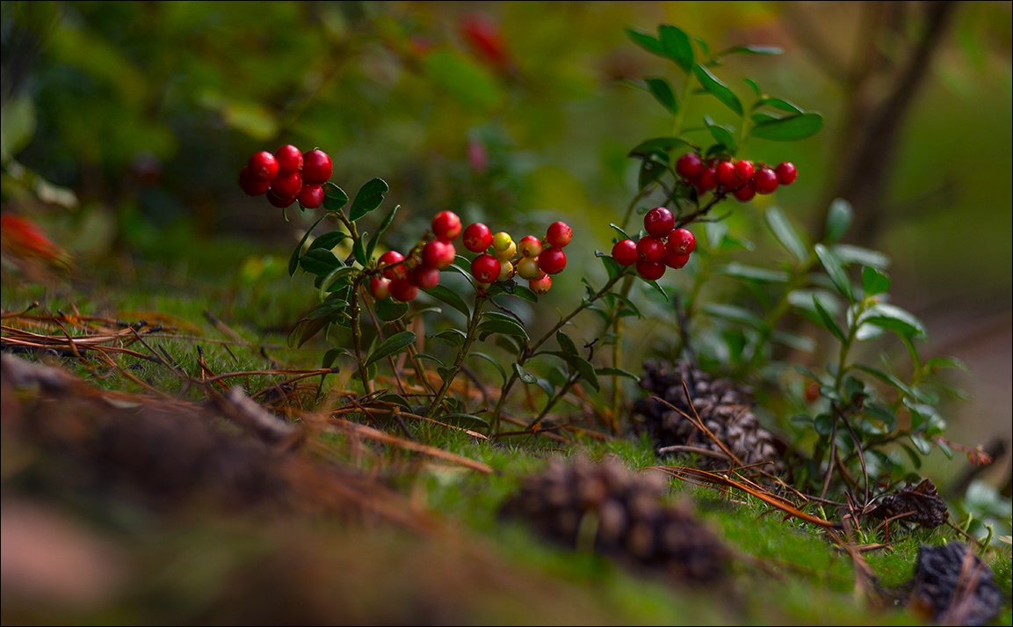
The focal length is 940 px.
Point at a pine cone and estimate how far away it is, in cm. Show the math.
Position in the image: (618, 519)
Edges: (523, 484), (726, 557)
Apparent span = √((726 - 523)² + (557 - 484)²) = 216 px
Physical span ≈ 3.9 cm
Distance = focal length · physical span / apparent span = 940 · 3.9 / 216 = 17.0 cm
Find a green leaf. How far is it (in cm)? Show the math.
Position in the image: (752, 273)
Edges: (714, 267), (787, 278)
Apparent span = √((787 - 714)² + (278 - 267)²) = 74 px
Physical span ≈ 2.3 cm
Distance = focal length · physical span / apparent span = 940 · 2.3 / 74 = 29.2 cm
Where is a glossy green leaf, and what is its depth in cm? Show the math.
Position in the image: (788, 127)
Edges: (749, 134), (821, 123)
Apparent span = √((821 - 749)² + (134 - 123)²) = 73 px
Physical span ≈ 1.9 cm
Distance = focal length · physical span / apparent span = 940 · 1.9 / 73 = 24.5 cm
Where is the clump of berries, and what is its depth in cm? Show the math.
Position in the image: (734, 176)
Edges: (676, 171), (794, 180)
Apparent span = √((794 - 676)² + (180 - 171)²) = 118 px
Physical span ≈ 3.0 cm
Distance = focal length · physical span / apparent span = 940 · 3.0 / 118 = 23.9 cm
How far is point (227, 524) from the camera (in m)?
0.15
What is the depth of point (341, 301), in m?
0.22
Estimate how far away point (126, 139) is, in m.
0.41
